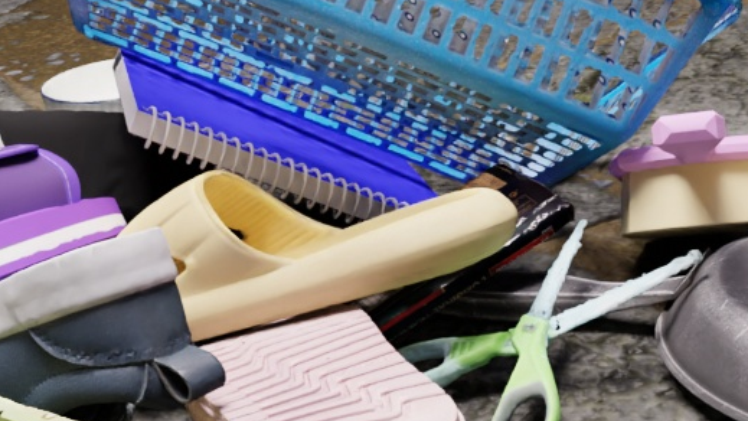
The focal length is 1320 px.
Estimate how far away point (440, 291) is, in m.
0.688
